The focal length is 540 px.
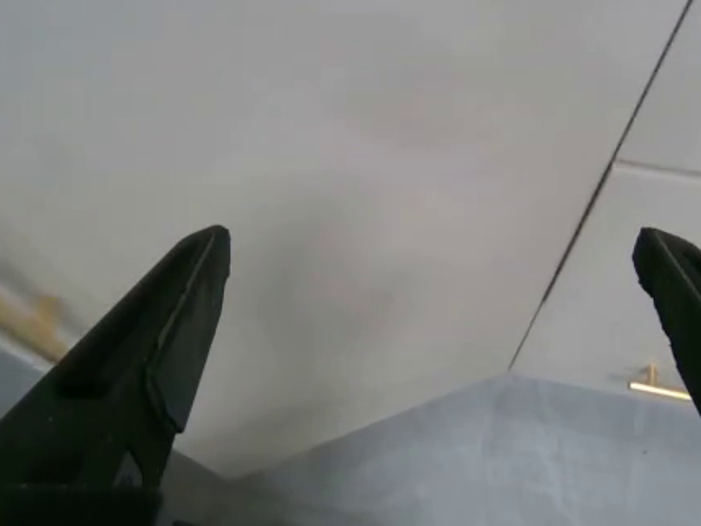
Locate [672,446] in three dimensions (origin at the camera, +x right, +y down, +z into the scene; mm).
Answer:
(483, 276, 762)

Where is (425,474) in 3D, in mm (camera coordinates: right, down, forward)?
(111, 306, 771)

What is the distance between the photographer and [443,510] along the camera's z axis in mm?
750

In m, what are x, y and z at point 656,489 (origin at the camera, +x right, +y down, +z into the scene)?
(0.447, 0.332, 0.746)

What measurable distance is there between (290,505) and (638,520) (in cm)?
49.4

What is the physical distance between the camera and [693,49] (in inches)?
11.12

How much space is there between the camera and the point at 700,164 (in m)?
0.36

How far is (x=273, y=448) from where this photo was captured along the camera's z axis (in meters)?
0.81

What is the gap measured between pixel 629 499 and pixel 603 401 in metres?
0.14

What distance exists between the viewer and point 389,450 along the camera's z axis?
793mm

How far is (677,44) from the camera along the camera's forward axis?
0.28m

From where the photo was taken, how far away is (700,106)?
0.31 meters

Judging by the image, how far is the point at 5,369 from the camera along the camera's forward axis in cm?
92.0

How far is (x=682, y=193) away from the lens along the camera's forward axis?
38.5 centimetres

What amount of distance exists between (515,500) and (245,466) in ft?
1.29
